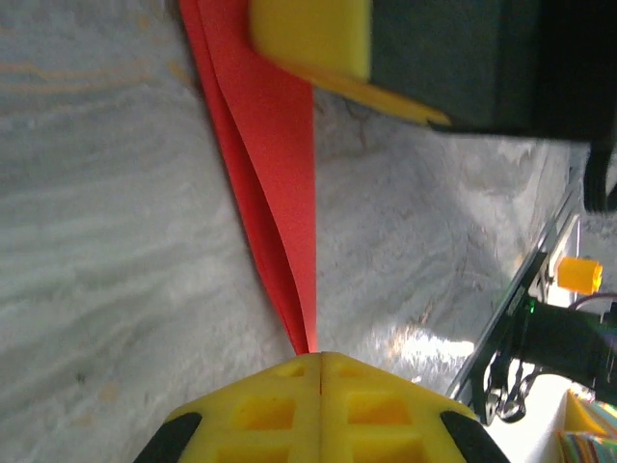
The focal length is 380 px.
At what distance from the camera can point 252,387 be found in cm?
7.3

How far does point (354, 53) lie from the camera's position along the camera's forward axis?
0.088m

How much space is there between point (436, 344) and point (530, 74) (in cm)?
18.8

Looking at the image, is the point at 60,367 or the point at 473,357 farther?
the point at 473,357

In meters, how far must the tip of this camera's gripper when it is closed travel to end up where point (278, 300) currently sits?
0.045

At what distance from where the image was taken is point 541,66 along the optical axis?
9.7cm

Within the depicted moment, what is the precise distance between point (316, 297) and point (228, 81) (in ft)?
0.286

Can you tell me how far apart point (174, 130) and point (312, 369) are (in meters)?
0.072

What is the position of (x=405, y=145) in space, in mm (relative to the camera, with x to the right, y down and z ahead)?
(46, -43, 189)

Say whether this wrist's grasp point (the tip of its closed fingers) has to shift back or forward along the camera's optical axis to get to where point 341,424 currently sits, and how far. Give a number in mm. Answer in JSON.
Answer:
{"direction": "back", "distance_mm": 33}

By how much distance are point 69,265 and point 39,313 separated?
0.48 inches

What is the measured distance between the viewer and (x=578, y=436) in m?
0.603

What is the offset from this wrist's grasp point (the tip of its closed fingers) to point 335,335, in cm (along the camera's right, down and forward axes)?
(0.8, 1.0, 7.2)

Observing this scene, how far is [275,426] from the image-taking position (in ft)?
0.237

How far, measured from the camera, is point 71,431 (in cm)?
9.2

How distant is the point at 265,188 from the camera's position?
12.3 cm

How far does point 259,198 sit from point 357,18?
0.060 metres

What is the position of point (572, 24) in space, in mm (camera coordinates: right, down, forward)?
(61, -49, 89)

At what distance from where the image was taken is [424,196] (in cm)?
20.9

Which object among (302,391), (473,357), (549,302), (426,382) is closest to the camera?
(302,391)

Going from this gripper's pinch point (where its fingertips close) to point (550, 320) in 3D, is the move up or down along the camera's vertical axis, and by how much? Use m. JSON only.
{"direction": "down", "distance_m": 0.044}

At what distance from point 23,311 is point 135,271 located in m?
0.025

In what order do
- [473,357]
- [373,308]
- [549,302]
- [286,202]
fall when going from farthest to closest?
1. [549,302]
2. [473,357]
3. [373,308]
4. [286,202]

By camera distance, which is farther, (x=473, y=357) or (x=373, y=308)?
(x=473, y=357)

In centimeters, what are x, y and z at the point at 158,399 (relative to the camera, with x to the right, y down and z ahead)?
(-4.5, 4.8, 10.8)

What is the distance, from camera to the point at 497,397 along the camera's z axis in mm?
328

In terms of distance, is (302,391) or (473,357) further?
(473,357)
